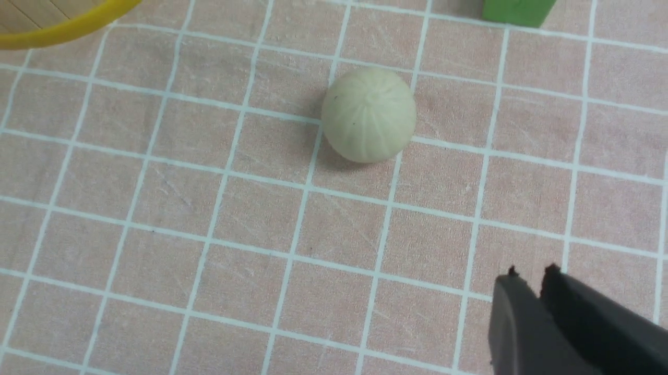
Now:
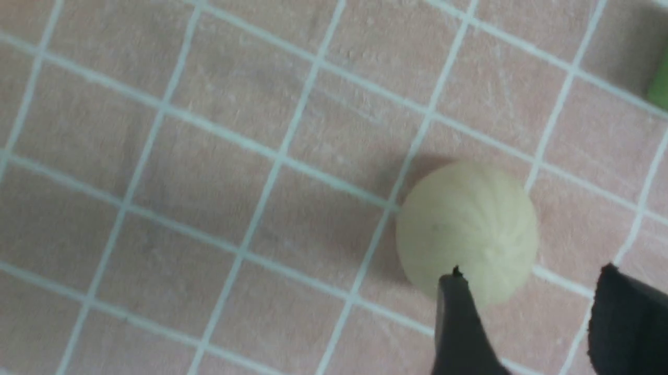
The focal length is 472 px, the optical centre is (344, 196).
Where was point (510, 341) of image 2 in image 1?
[429, 194]
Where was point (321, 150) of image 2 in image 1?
[270, 97]
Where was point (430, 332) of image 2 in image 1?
[369, 200]
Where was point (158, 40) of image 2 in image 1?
[160, 58]
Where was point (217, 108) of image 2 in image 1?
[200, 87]
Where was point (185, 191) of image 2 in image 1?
[185, 141]
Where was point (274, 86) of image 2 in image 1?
[234, 67]
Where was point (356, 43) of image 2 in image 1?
[281, 31]
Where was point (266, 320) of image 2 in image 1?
[250, 214]
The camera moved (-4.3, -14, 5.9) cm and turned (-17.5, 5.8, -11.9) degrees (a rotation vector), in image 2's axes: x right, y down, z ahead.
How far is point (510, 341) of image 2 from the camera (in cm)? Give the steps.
Same point in image 1: (429, 194)
Lens distortion: small
Corrected for the turn = (429, 194) rotated by (17.5, -5.8, 11.9) degrees = (397, 61)
Shift in y = 61 - 341 = -280 px
Pixels from centre = 61 - 196 = -135 px
Depth = (focal length × move down - pixels from centre × move ahead) / shift = (472 × (-14) - (-135) × 5.9) / (-280) = (-6608 - (-796.5)) / (-280) = -5811.5 / (-280) = 20.8 cm
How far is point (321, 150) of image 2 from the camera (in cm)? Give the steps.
Same point in image 1: (270, 97)
Lens distortion: small
Corrected for the turn = (270, 97) rotated by (17.5, -5.8, 11.9) degrees = (249, -94)
Shift in y = -94 - 150 = -244 px
Pixels from centre = -94 - 196 = -290 px
Depth = (focal length × move down - pixels from centre × move ahead) / shift = (472 × (-14) - (-290) × 5.9) / (-244) = (-6608 - (-1711)) / (-244) = -4897 / (-244) = 20.1 cm
